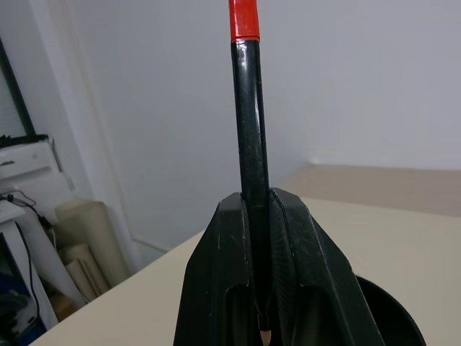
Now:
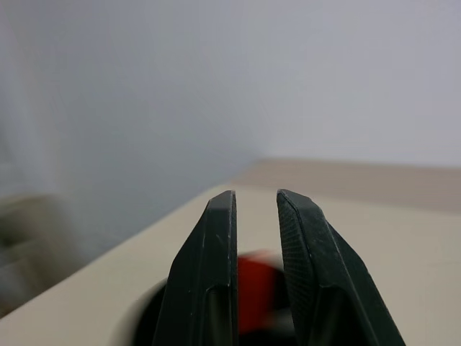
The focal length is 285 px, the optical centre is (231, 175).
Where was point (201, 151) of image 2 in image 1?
hidden
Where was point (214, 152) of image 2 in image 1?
[276, 154]
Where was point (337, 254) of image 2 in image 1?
on the gripper
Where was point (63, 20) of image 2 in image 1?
[137, 35]
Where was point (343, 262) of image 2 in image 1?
on the gripper
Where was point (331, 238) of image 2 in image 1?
on the gripper
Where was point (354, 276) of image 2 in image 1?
on the gripper
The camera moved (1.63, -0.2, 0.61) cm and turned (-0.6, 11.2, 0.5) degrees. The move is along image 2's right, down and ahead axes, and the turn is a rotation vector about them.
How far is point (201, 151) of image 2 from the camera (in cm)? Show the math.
Match in image 1: hidden, so can't triangulate
Estimated depth ~ 78.1 cm
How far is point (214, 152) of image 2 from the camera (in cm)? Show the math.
Match in image 1: (276, 154)
Lens distortion: small
Corrected for the turn = (276, 154) rotated by (0.6, -11.2, -0.5) degrees = (220, 151)
Shift in x = 220 - 214 = 6 px, too small to triangulate
Estimated depth ~ 76.8 cm
